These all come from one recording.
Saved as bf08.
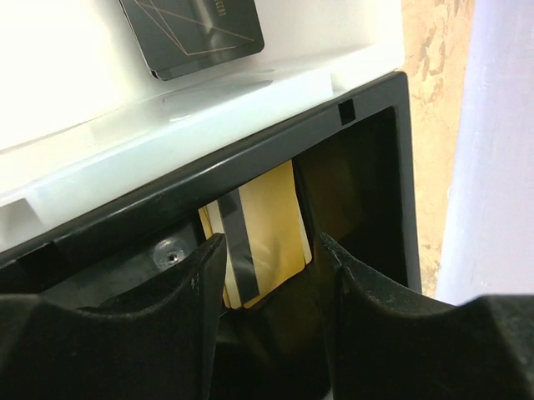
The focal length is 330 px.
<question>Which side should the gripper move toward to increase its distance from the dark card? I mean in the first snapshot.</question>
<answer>right</answer>
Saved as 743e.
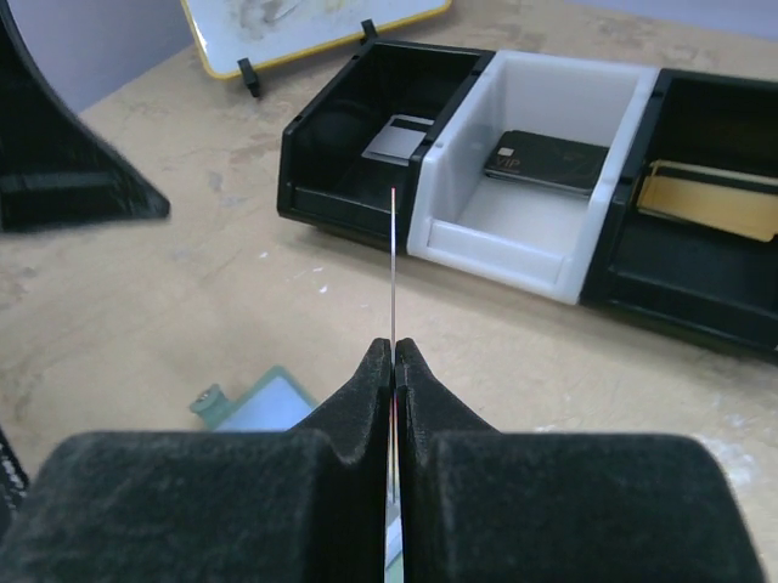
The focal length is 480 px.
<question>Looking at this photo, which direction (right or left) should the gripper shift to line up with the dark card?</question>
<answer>right</answer>
